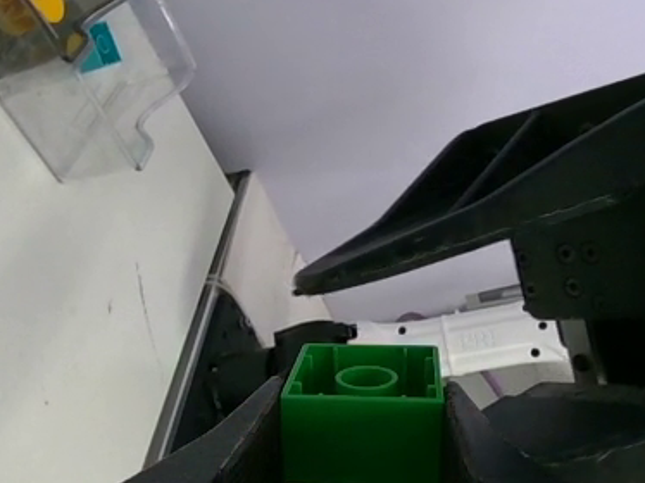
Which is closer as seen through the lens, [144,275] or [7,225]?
[7,225]

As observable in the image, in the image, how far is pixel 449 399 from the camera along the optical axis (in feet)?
0.408

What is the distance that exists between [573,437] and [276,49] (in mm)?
624

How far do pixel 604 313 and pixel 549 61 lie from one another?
57.6 centimetres

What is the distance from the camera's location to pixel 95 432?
0.470 m

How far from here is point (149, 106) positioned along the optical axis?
569 mm

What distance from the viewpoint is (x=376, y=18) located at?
68.5cm

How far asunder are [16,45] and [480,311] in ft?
1.204

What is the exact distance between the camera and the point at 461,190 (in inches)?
7.15

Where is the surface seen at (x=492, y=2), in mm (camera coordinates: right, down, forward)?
(165, -230, 662)

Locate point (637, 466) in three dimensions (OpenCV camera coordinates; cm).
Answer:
(7.1, 5.0, 14.1)

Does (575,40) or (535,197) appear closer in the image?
(535,197)

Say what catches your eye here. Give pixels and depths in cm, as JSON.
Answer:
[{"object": "green lego brick", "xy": [359, 411], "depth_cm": 12.5}, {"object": "containers", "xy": [75, 57], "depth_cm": 44.7}]

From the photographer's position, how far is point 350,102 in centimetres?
74.8

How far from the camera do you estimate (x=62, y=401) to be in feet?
1.478

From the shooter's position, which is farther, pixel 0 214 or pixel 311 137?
pixel 311 137

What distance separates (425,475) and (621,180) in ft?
0.236

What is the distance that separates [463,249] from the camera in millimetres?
143
